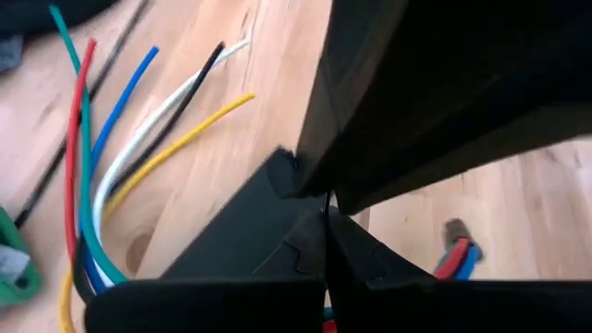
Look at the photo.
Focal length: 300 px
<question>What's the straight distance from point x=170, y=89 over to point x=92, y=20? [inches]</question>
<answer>Around 3.9in.</answer>
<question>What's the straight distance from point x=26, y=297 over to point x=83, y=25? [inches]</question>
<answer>Around 8.3in.</answer>
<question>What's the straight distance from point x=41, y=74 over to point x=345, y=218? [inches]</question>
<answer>Around 10.1in.</answer>
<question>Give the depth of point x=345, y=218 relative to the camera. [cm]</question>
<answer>It's roughly 9.2cm from the lens.</answer>
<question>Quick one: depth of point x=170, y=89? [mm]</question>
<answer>Around 228mm.</answer>
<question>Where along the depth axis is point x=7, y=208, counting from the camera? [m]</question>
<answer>That's 0.176m.</answer>
